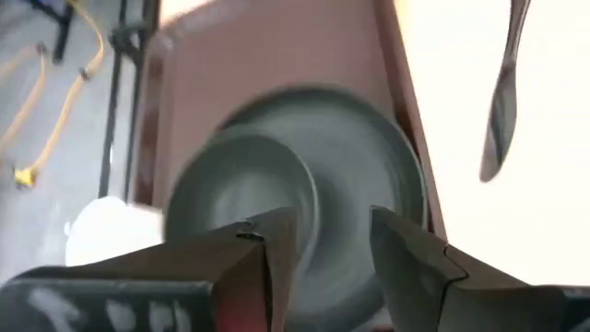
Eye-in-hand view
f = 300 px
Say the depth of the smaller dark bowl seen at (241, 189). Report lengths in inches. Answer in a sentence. From where the picture was taken, the smaller dark bowl seen at (241, 189) is about 12.1 in away.
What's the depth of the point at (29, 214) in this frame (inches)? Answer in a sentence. From the look of it, the point at (29, 214) is 75.0 in from the camera.
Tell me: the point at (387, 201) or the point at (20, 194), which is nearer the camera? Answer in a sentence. In this photo, of the point at (387, 201) and the point at (20, 194), the one closer to the camera is the point at (387, 201).
